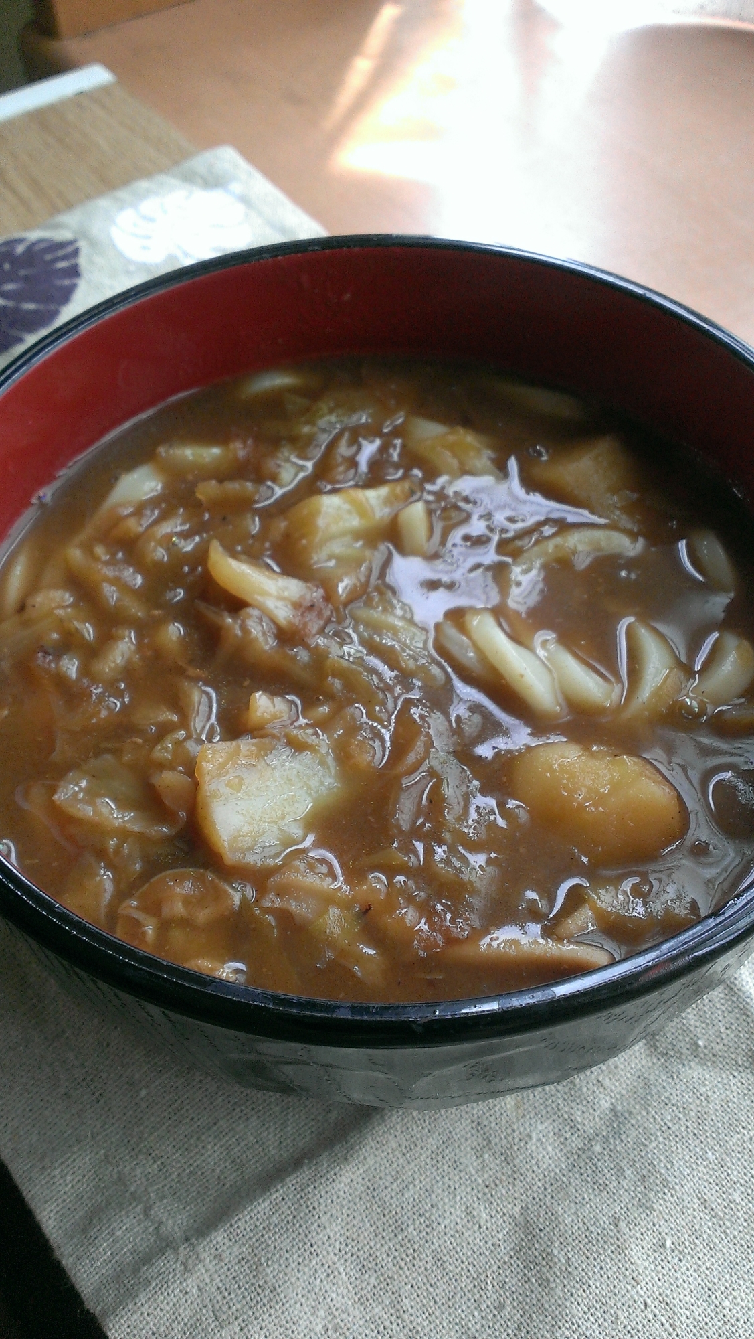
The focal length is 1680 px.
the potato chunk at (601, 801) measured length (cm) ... 3.4
